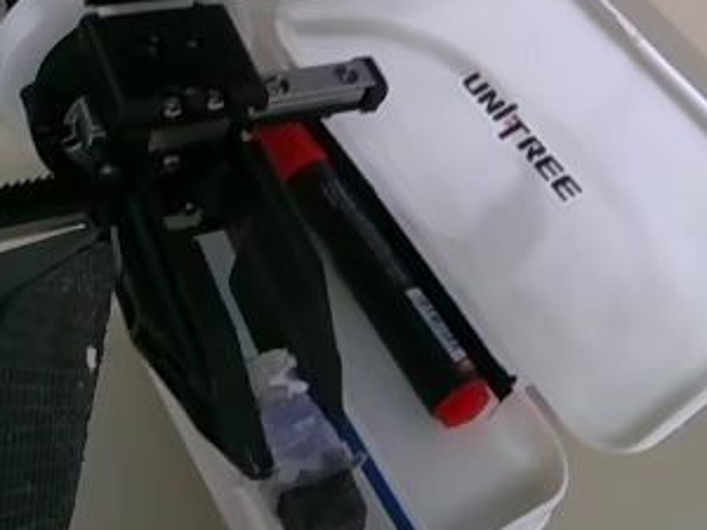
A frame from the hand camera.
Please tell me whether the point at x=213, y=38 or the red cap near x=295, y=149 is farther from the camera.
The red cap near x=295, y=149
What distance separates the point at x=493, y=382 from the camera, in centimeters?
26.6 cm
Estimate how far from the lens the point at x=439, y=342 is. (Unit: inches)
10.4 in
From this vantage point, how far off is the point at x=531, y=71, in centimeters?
28.5 cm
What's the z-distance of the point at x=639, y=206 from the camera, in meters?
0.266 m
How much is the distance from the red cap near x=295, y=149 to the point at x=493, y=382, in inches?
3.8 in
